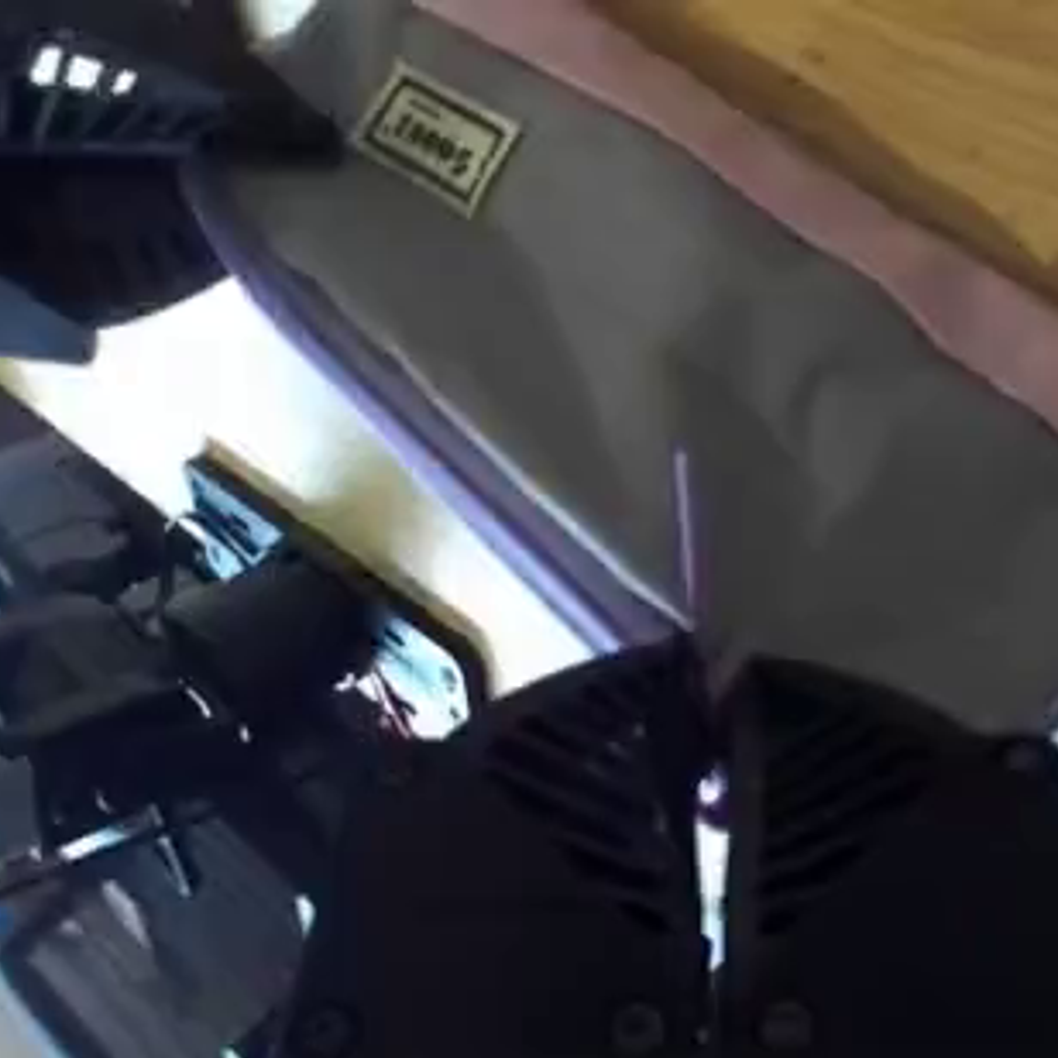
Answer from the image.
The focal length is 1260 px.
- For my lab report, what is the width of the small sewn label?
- 1.9 cm
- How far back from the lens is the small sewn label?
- 25.8 cm
